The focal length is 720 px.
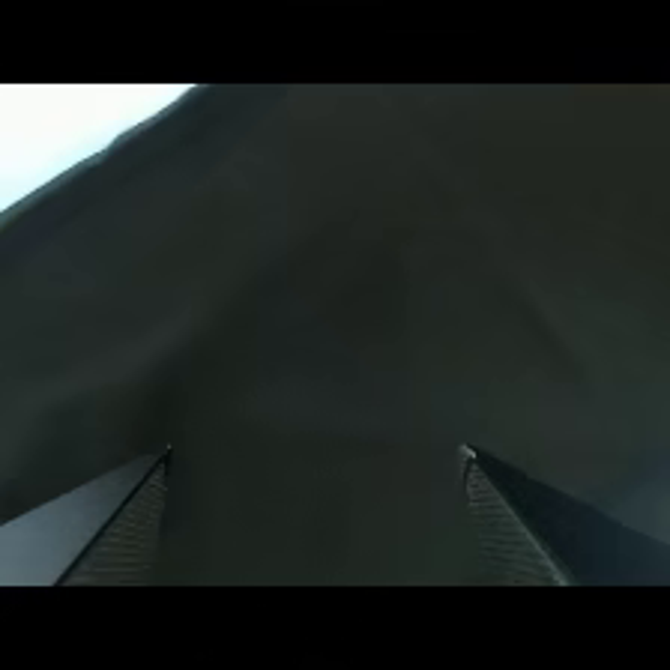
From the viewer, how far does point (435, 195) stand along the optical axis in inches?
9.02

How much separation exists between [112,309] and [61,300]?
0.059 feet

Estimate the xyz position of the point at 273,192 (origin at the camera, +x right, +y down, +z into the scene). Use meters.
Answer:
(-0.013, -0.050, 0.235)

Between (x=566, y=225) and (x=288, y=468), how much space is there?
0.375 ft

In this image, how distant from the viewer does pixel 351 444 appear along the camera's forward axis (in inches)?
8.65

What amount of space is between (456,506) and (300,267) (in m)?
0.09

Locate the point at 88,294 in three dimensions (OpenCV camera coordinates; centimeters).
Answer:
(-7.3, -1.7, 23.6)

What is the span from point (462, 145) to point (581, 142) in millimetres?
37

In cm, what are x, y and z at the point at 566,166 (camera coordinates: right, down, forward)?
(8.0, -5.7, 22.6)

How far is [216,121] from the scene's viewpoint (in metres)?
0.24

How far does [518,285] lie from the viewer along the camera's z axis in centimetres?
22.2

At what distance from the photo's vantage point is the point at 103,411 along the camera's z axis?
229 millimetres

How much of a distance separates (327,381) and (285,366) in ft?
0.05

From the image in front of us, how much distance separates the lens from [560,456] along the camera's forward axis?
0.700 ft

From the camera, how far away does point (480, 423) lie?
0.22 m

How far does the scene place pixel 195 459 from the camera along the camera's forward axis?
0.734 feet

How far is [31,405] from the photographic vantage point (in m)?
0.23

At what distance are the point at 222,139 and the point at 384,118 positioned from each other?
54 millimetres
